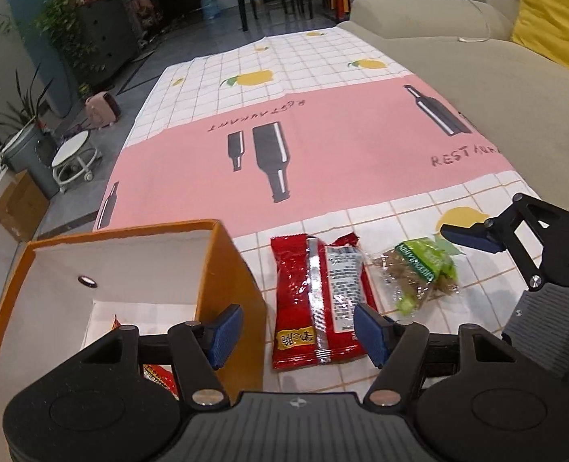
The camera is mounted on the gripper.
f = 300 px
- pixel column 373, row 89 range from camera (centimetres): 46.5
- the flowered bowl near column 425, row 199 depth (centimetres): Not found
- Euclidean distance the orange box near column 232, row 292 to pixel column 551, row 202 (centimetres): 37.9
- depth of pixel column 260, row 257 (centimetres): 29.4
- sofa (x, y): column 478, row 61
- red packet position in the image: column 321, row 300
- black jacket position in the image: Not in the image
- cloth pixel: column 337, row 162
